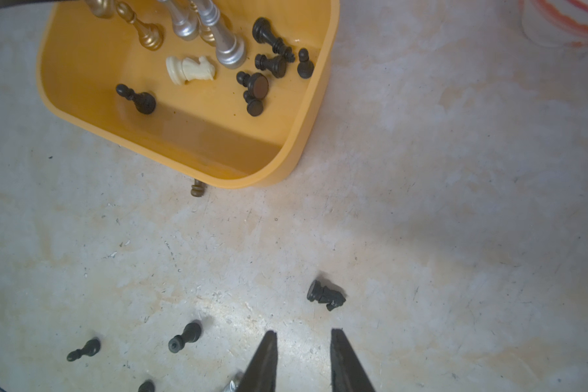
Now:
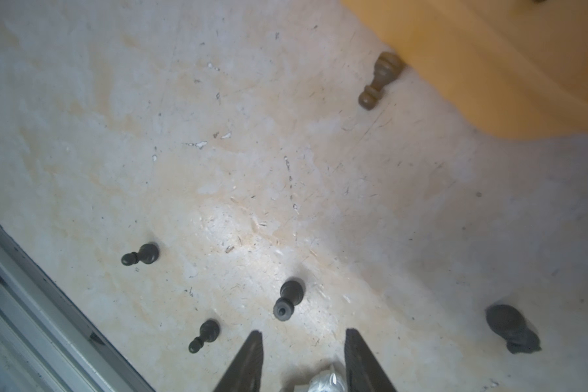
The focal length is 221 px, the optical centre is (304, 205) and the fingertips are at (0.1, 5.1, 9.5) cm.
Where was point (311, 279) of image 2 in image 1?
[203, 316]
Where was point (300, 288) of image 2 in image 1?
[197, 326]
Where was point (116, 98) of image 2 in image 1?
[55, 246]
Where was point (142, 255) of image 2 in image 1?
[85, 350]
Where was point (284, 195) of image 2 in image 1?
[171, 265]
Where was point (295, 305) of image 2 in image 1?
[192, 339]
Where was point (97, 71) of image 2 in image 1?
[41, 233]
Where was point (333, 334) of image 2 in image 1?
[229, 351]
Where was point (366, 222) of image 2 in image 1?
[223, 262]
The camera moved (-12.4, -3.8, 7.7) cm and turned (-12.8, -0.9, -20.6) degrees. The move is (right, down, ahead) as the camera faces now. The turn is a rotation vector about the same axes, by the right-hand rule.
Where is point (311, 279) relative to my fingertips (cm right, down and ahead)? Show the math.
Same point in image 1: (203, 316)
Lens distortion: small
Corrected for the turn = (203, 316) rotated by (12.8, 0.9, 20.6) degrees = (191, 222)
Parallax in x = 191 - 311 = -120 px
Pixels from centre = 191 - 304 = -113 px
Depth = (focal length * move right - pixels from centre * move ahead) / parallax = (221 * (-12.4) - (-113) * 7.7) / (-120) = (-2740.4 - (-870.1)) / (-120) = -1870.3 / (-120) = 15.6 cm
Right of the camera: about 0.5 cm
Down from the camera: about 4.8 cm
Offset = (right, down, depth) - fingertips = (0.5, 4.8, 15.6) - (0.1, 5.1, 9.5) = (0.4, -0.3, 6.1) cm
Between the fingers? no
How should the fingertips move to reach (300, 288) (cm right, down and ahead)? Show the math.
Same point in image 1: (197, 326)
Lens distortion: small
Corrected for the turn = (197, 326) rotated by (12.8, 0.9, 20.6) degrees = (184, 229)
Parallax in x = 184 - 300 = -116 px
Pixels from centre = 184 - 304 = -120 px
Depth = (focal length * move right - pixels from centre * move ahead) / parallax = (221 * (-12.4) - (-120) * 7.7) / (-116) = (-2740.4 - (-924)) / (-116) = -1816.4 / (-116) = 15.7 cm
Right of the camera: about -0.3 cm
Down from the camera: about 5.5 cm
Offset = (right, down, depth) - fingertips = (-0.3, 5.5, 15.7) - (0.1, 5.1, 9.5) = (-0.4, 0.4, 6.2) cm
Between the fingers? no
